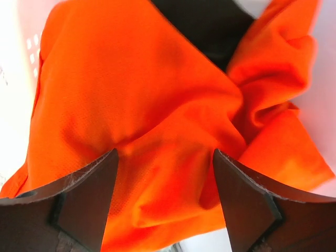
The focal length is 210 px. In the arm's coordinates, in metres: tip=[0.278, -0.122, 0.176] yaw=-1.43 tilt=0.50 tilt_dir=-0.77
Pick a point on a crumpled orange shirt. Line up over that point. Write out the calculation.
Crumpled orange shirt: pixel (131, 105)
Going straight down, the gripper lands at: (160, 149)
Gap right in the image ≈ -0.014 m
Gap up in the image ≈ 0.029 m
Image right, in the arm's axes = (cos(yaw), sin(yaw)) = (cos(-1.43), sin(-1.43)) = (0.140, -0.990)
Image up, in the arm's axes = (-sin(yaw), cos(yaw)) = (0.990, 0.140)
Move = gap right × image right + gap up × image up = -0.014 × (0.140, -0.990) + 0.029 × (0.990, 0.140) = (0.027, 0.018) m
Goal = tip + move = (0.278, -0.122) + (0.027, 0.018) = (0.305, -0.104) m
Distance to move = √(0.027² + 0.018²) = 0.032 m
Lined up to begin with (within 0.02 m)? 0.032 ≥ 0.02, so no
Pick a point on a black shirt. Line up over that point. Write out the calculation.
Black shirt: pixel (205, 21)
Going straight down, the gripper lands at: (160, 149)
Gap right in the image ≈ 0.075 m
Gap up in the image ≈ 0.078 m
Image right, in the arm's axes = (cos(yaw), sin(yaw)) = (cos(-1.43), sin(-1.43)) = (0.140, -0.990)
Image up, in the arm's axes = (-sin(yaw), cos(yaw)) = (0.990, 0.140)
Move = gap right × image right + gap up × image up = 0.075 × (0.140, -0.990) + 0.078 × (0.990, 0.140) = (0.088, -0.063) m
Goal = tip + move = (0.278, -0.122) + (0.088, -0.063) = (0.366, -0.185) m
Distance to move = √(0.088² + (-0.063)²) = 0.108 m
Lined up to begin with (within 0.02 m)? 0.108 ≥ 0.02, so no
